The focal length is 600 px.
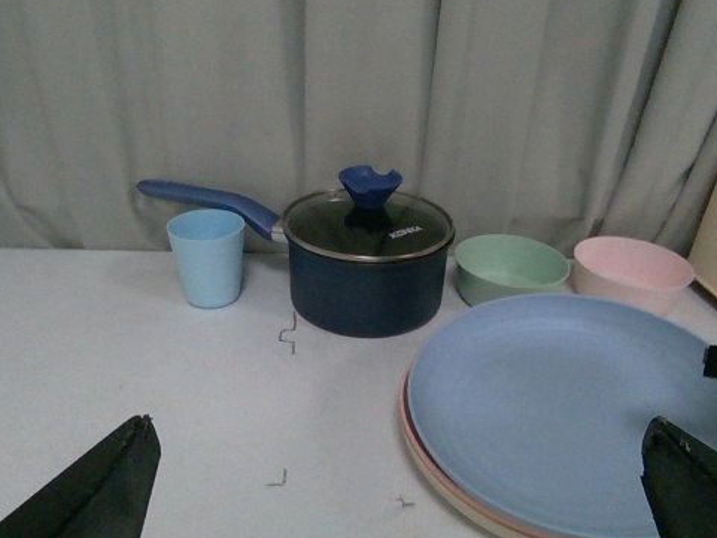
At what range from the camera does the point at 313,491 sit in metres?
0.404

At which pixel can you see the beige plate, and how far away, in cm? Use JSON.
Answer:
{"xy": [515, 537], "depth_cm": 35.7}

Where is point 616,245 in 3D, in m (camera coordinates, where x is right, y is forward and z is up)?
(0.294, 0.691, 0.027)

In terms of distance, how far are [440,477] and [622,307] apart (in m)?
0.246

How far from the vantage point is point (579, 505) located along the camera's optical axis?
0.391m

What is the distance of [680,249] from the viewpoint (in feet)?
2.372

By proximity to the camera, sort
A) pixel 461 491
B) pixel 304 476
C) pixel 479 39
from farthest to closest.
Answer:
pixel 479 39 > pixel 304 476 > pixel 461 491

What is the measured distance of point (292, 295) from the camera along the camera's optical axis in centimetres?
60.3

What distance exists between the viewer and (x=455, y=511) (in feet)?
1.290

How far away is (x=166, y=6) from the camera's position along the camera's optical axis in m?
0.547

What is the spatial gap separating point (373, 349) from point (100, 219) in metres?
0.354

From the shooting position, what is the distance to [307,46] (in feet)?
1.875

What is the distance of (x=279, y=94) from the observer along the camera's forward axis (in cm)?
60.1

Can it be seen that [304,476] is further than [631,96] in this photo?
No

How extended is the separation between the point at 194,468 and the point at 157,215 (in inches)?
13.58

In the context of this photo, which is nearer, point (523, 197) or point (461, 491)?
point (461, 491)

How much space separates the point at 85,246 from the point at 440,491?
517 millimetres

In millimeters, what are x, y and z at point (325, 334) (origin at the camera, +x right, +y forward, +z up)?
(-32, 573, -64)
